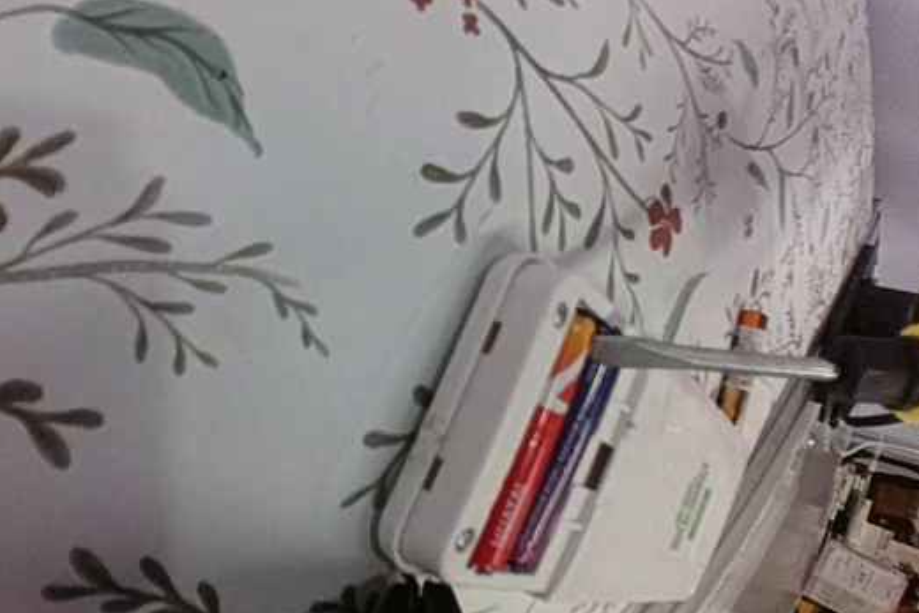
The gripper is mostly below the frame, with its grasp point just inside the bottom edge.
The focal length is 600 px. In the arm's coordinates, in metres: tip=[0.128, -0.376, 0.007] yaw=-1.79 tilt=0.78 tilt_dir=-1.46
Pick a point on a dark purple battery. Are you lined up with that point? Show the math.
Dark purple battery: pixel (596, 382)
Spot straight below the gripper: (406, 595)
Gap right in the picture ≈ 0.031 m
Gap up in the picture ≈ 0.037 m
Picture right, in the arm's axes = (cos(yaw), sin(yaw)) = (cos(-1.79), sin(-1.79)) = (-0.217, -0.976)
Picture up, in the arm's axes = (-sin(yaw), cos(yaw)) = (0.976, -0.217)
Move = gap right × picture right + gap up × picture up = 0.031 × (-0.217, -0.976) + 0.037 × (0.976, -0.217) = (0.029, -0.038) m
Goal = tip + move = (0.128, -0.376) + (0.029, -0.038) = (0.157, -0.414) m
Length of the move = √(0.029² + (-0.038)²) = 0.048 m
Lined up (within 0.02 m)? 0.048 ≥ 0.02, so no
